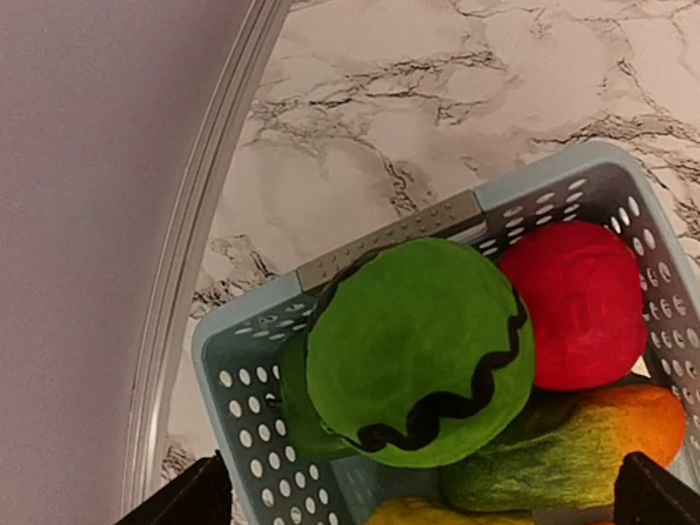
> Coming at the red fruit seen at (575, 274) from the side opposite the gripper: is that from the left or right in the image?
Right.
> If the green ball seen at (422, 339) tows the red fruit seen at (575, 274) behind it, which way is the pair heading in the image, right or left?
Left.
